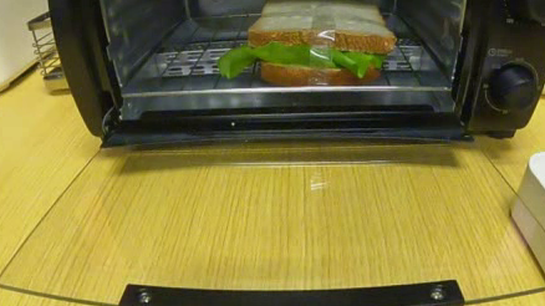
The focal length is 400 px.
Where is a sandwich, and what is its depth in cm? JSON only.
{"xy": [324, 39], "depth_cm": 24.2}
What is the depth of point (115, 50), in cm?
24.0
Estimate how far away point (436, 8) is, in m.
0.271
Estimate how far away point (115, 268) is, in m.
0.191
